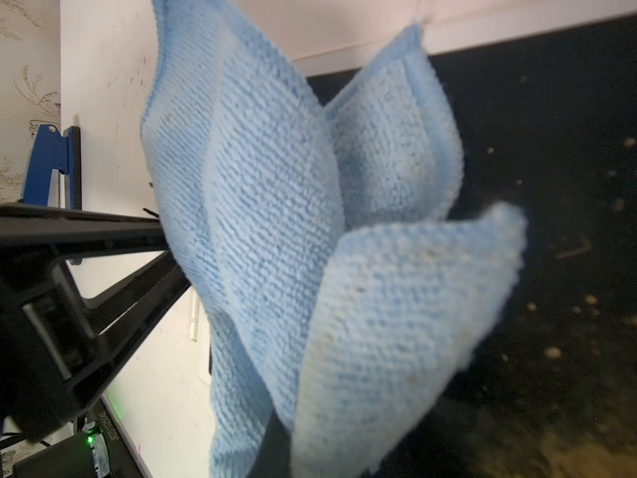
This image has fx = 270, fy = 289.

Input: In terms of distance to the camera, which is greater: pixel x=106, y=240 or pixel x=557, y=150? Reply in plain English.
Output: That's pixel x=106, y=240.
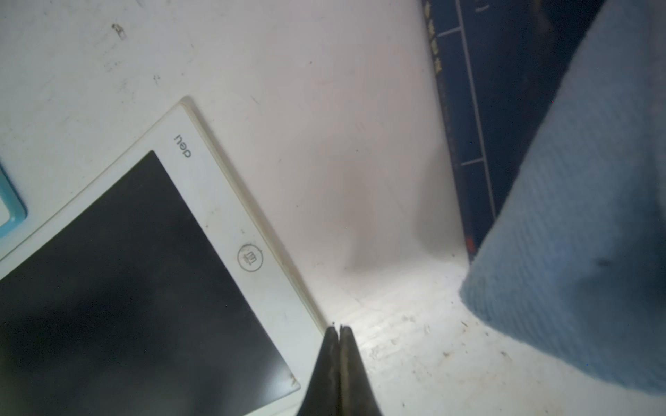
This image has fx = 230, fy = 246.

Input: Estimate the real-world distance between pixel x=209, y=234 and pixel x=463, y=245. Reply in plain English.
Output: Looks like 12.9 centimeters.
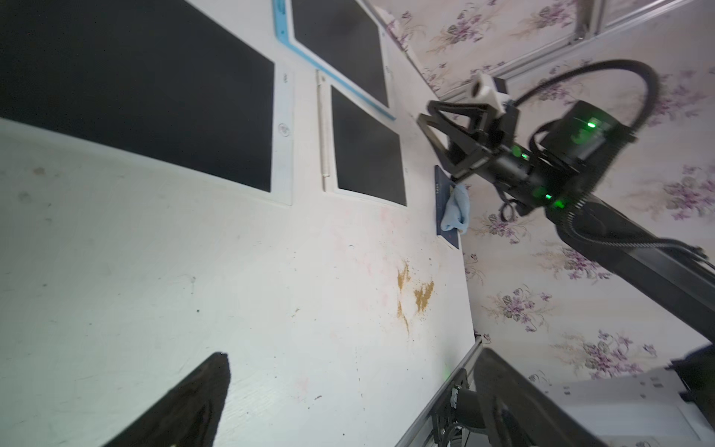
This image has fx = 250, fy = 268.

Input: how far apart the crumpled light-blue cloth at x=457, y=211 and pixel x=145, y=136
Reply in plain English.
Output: Straight line: 59.6 centimeters.
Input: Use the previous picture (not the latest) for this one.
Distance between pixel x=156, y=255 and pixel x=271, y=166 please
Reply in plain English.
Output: Around 8.1 centimeters, point to point.
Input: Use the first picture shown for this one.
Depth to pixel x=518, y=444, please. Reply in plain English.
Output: It's roughly 7.0 centimeters from the lens.
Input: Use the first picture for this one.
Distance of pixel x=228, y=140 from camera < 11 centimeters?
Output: yes
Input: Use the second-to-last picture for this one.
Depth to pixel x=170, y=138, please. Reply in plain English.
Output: Somewhere near 12.0 centimeters.
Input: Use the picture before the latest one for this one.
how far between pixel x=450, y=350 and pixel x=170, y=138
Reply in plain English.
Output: 17.6 centimeters or so.
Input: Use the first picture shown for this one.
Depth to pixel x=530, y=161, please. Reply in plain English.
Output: Estimated at 6.7 centimeters.
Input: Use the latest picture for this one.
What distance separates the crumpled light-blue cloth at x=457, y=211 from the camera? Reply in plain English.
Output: Estimated at 61.5 centimeters.
